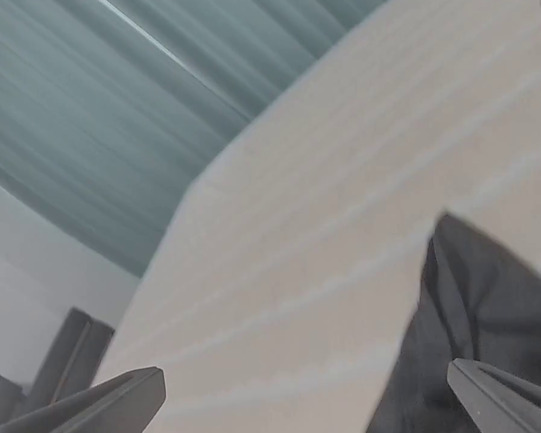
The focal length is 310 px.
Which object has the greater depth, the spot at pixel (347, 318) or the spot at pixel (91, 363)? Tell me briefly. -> Farther: the spot at pixel (91, 363)
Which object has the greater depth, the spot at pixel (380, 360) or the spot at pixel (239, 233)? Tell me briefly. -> Farther: the spot at pixel (239, 233)
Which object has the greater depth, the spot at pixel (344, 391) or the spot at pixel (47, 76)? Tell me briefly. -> Farther: the spot at pixel (47, 76)
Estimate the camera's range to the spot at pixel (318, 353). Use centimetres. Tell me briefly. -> Around 22.5 centimeters.
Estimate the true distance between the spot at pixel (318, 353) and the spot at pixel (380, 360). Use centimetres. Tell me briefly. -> 5.8 centimeters
